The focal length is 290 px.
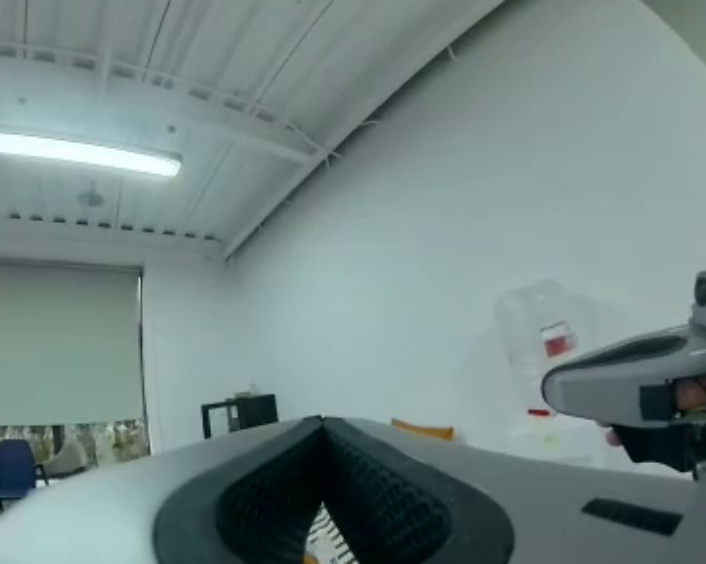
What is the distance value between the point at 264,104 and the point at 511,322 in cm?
212.5

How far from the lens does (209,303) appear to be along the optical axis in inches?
139.43

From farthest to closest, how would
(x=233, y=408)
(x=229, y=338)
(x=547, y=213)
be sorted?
(x=229, y=338) > (x=233, y=408) > (x=547, y=213)

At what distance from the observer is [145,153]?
154.3 cm

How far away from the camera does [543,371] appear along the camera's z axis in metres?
0.997

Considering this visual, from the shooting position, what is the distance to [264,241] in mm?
3311

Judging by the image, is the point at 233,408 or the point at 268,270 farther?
the point at 268,270

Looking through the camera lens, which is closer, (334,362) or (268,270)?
(334,362)

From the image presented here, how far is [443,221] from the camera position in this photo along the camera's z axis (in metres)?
1.688

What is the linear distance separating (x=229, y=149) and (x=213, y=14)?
1.173 meters

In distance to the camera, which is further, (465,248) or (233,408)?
(233,408)

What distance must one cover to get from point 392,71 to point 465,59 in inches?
18.59

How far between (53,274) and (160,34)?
2977 mm

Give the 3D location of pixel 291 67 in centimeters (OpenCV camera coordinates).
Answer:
(-38.4, -145.3, 168.7)

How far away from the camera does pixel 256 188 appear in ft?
9.432

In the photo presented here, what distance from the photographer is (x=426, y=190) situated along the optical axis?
70.25 inches

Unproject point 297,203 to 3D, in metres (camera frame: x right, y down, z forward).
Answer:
(-0.547, -0.784, 2.833)

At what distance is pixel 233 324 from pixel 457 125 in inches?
133.12

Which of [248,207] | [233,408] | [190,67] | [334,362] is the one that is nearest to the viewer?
[190,67]

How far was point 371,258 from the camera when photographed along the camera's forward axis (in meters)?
2.094

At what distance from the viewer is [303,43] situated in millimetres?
1536

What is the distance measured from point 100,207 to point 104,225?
391mm

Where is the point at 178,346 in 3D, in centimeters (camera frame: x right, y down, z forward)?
(-207.6, 78.4, 310.4)
